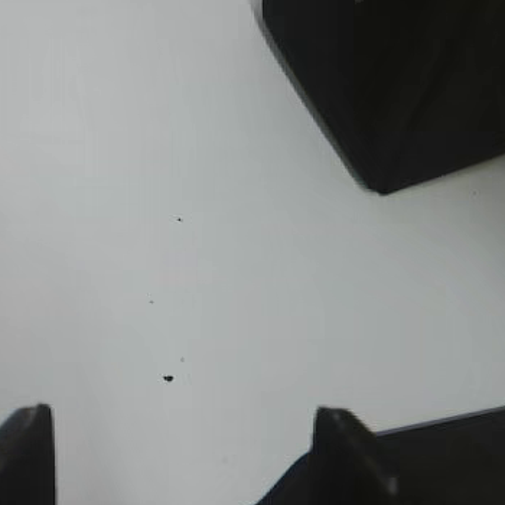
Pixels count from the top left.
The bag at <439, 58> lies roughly twenty-seven centimetres from the fingertips.
